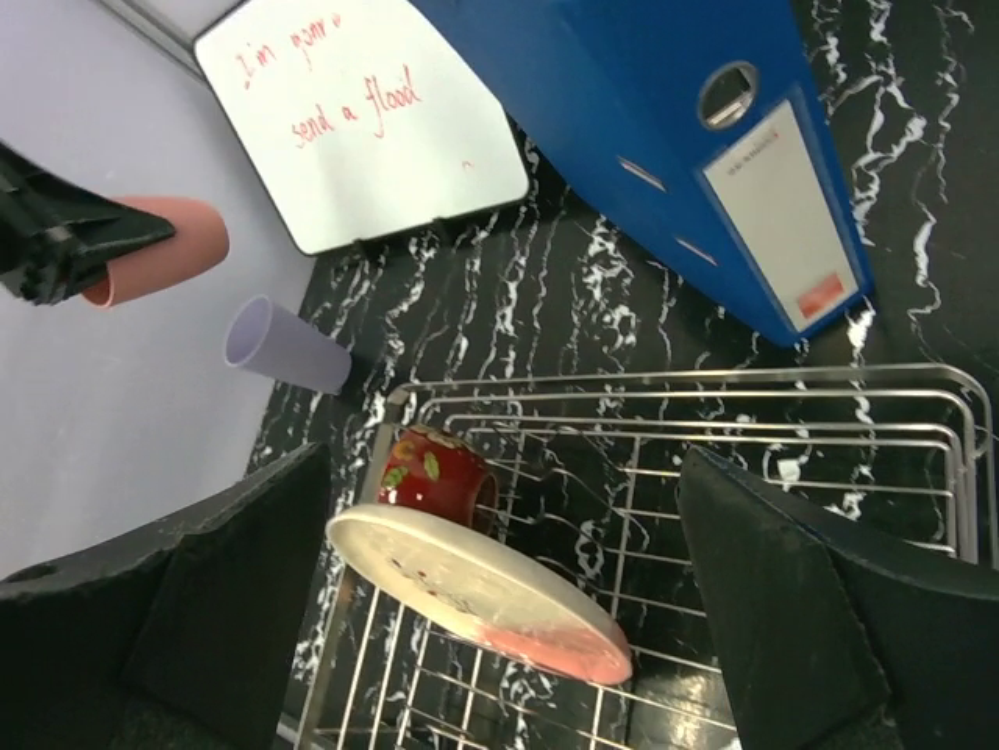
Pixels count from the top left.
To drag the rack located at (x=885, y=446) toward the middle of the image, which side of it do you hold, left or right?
left

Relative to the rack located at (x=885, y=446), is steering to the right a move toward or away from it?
toward

